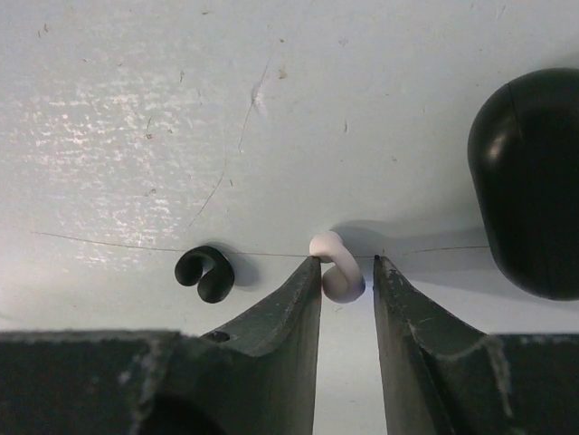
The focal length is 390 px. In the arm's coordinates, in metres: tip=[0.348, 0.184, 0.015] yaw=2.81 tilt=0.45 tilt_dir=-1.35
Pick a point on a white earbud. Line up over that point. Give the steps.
White earbud: at (341, 278)
Spot straight below the gripper: (347, 263)
Offset right in the picture ≈ -0.001 m
Offset up in the picture ≈ -0.001 m
Picture right, in the arm's axes = (cos(yaw), sin(yaw)) = (cos(2.81), sin(2.81)) = (-0.946, 0.326)
Picture up, in the arm's axes = (-sin(yaw), cos(yaw)) = (-0.326, -0.946)
Move = offset right × picture right + offset up × picture up = -0.001 × (-0.946, 0.326) + (-0.001) × (-0.326, -0.946) = (0.001, 0.001) m
New position = tip + move = (0.348, 0.184) + (0.001, 0.001) = (0.349, 0.185) m
Distance to move = √(0.001² + 0.001²) = 0.001 m
Lined up to begin with (within 0.02 m)? 0.001 < 0.02, so yes
